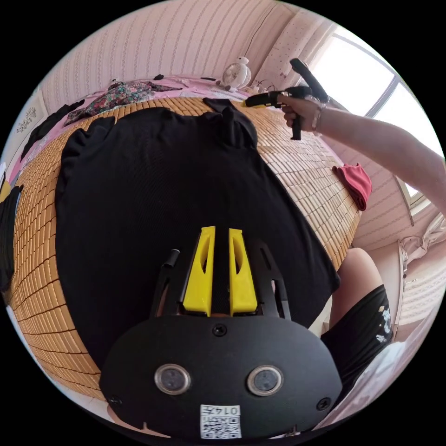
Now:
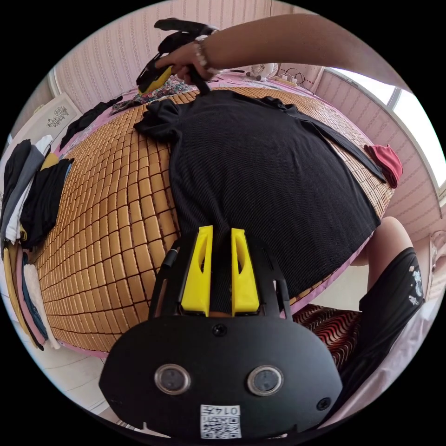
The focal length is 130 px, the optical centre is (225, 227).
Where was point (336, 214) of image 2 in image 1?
[291, 280]
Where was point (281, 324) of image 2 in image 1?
on the gripper
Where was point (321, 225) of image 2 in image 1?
hidden
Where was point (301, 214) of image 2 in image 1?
hidden
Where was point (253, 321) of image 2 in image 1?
on the gripper
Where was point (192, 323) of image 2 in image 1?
on the gripper
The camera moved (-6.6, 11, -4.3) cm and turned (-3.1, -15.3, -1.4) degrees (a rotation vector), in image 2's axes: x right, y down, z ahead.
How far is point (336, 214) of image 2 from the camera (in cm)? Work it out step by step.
In image 1: (291, 280)
Lens distortion: too large to triangulate
Estimated depth ≈ 20.8 cm
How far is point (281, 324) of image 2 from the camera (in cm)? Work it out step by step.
In image 1: it moves with the camera, so can't triangulate
Estimated depth ≈ 4.7 cm
